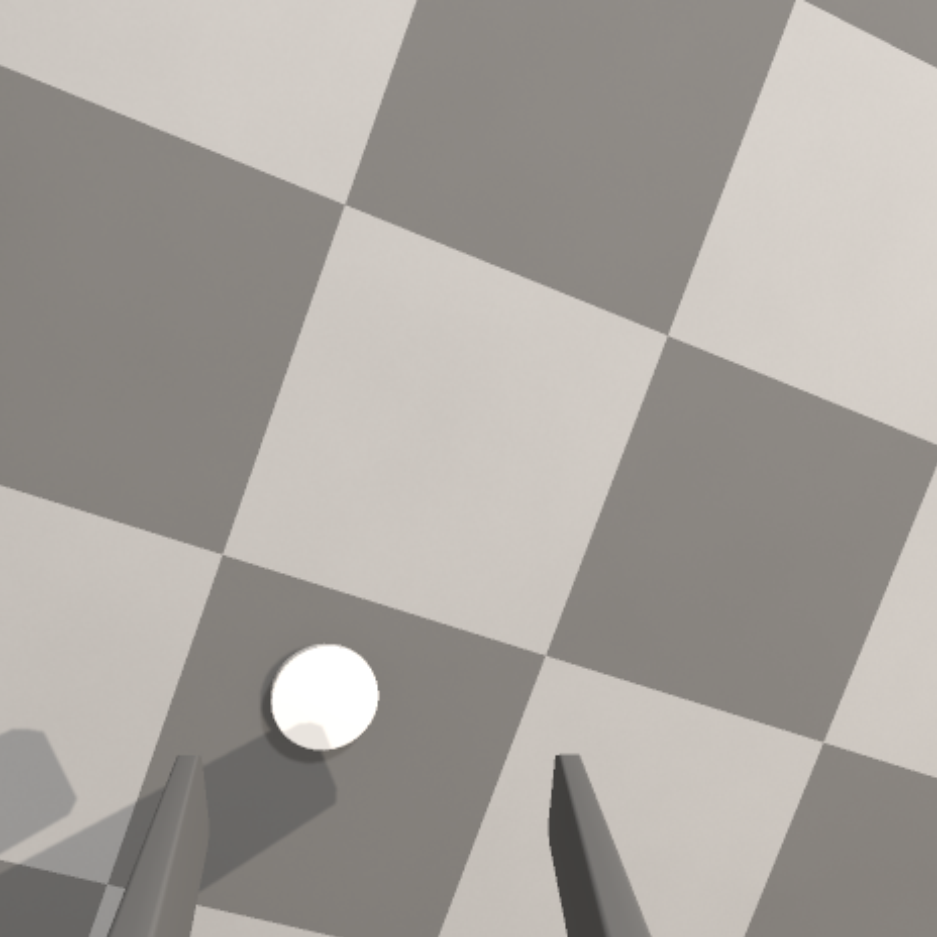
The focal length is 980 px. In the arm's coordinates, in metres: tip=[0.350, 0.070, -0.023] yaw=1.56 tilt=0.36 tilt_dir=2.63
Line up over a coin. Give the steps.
Coin: at (324, 697)
Going straight down, the gripper lands at: (350, 719)
Error right in the image ≈ -0.004 m
Error up in the image ≈ 0.005 m
Image right, in the arm's axes = (cos(yaw), sin(yaw)) = (cos(1.56), sin(1.56)) = (0.011, 1.000)
Image up, in the arm's axes = (-sin(yaw), cos(yaw)) = (-1.000, 0.011)
Move = error right × image right + error up × image up = -0.004 × (0.011, 1.000) + 0.005 × (-1.000, 0.011) = (-0.005, -0.004) m
Target = tip + move = (0.350, 0.070) + (-0.005, -0.004) = (0.345, 0.066) m
Distance to move = √((-0.005)² + (-0.004)²) = 0.006 m
Already lined up (within 0.02 m)? 0.006 < 0.02, so yes
